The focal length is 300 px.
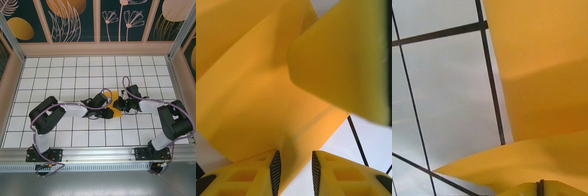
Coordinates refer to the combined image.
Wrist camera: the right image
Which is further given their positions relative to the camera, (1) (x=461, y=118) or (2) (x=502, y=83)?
(1) (x=461, y=118)

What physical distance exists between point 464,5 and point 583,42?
7.1cm

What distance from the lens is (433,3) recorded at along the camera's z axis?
0.169 m

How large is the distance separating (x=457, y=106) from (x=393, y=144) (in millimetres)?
140

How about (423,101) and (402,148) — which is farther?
(402,148)

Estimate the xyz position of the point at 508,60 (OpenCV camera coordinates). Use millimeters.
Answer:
(8, -17, 132)

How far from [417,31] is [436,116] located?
5.6 centimetres

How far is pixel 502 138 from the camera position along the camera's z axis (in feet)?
0.496

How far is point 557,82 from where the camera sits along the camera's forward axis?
0.367ft

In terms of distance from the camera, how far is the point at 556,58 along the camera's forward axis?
109 mm

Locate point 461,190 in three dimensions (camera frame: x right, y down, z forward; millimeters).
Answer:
(-18, 61, 205)

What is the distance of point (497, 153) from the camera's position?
144 mm

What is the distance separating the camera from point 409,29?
20.1cm

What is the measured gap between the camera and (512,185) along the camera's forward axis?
14.6 centimetres

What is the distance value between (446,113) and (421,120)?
0.042m

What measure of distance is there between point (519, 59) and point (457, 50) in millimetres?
48

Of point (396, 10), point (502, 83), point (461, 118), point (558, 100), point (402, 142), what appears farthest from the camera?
point (402, 142)

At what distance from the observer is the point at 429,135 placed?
22.1 cm

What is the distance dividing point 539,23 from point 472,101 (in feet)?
0.219

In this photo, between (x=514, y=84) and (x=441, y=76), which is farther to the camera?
(x=441, y=76)

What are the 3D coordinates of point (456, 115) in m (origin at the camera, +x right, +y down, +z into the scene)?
(-0.019, 0.010, 0.182)

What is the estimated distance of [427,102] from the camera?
0.210 metres

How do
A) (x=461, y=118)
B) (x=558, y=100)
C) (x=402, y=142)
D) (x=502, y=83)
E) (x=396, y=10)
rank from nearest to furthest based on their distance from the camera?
1. (x=558, y=100)
2. (x=502, y=83)
3. (x=461, y=118)
4. (x=396, y=10)
5. (x=402, y=142)
